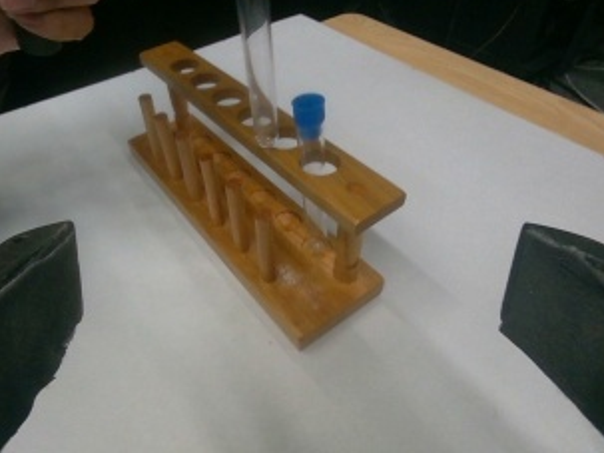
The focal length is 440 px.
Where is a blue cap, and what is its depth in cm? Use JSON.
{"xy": [307, 104], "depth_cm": 21.2}
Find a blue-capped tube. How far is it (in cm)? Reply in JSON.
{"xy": [258, 2], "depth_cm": 19.4}
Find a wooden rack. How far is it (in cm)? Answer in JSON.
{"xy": [309, 284], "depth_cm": 26.5}
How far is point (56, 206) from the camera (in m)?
0.354
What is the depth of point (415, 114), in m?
0.410
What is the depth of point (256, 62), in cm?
21.6
